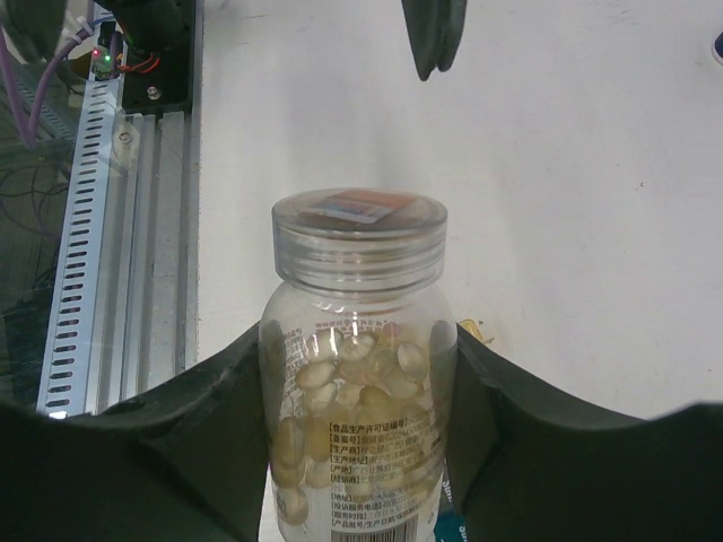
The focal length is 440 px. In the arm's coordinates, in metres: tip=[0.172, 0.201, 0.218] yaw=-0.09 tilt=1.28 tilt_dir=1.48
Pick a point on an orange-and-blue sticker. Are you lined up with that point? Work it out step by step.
Orange-and-blue sticker: pixel (359, 207)
Going straight down, the gripper lands at: (359, 326)
Offset right in the image ≈ 0.001 m
Offset up in the image ≈ 0.007 m
Image right, in the arm's axes = (cos(yaw), sin(yaw)) = (cos(-0.09), sin(-0.09)) = (0.996, -0.090)
Image up, in the arm's axes = (-sin(yaw), cos(yaw)) = (0.090, 0.996)
Move = offset right × image right + offset up × image up = 0.001 × (0.996, -0.090) + 0.007 × (0.090, 0.996) = (0.002, 0.007) m
Target = tip + move = (0.172, 0.201) + (0.002, 0.007) = (0.174, 0.208) m
Distance to move = √(0.002² + 0.007²) = 0.007 m
Lined up (within 0.02 m)? 0.007 < 0.02, so yes
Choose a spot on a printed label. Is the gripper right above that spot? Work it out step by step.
Printed label: pixel (379, 480)
Going straight down, the gripper lands at: (359, 326)
Offset right in the image ≈ 0.005 m
Offset up in the image ≈ -0.047 m
Image right, in the arm's axes = (cos(yaw), sin(yaw)) = (cos(-0.09), sin(-0.09)) = (0.996, -0.090)
Image up, in the arm's axes = (-sin(yaw), cos(yaw)) = (0.090, 0.996)
Move = offset right × image right + offset up × image up = 0.005 × (0.996, -0.090) + (-0.047) × (0.090, 0.996) = (0.001, -0.047) m
Target = tip + move = (0.172, 0.201) + (0.001, -0.047) = (0.173, 0.154) m
Distance to move = √(0.001² + (-0.047)²) = 0.047 m
Lined up (within 0.02 m)? 0.047 ≥ 0.02, so no
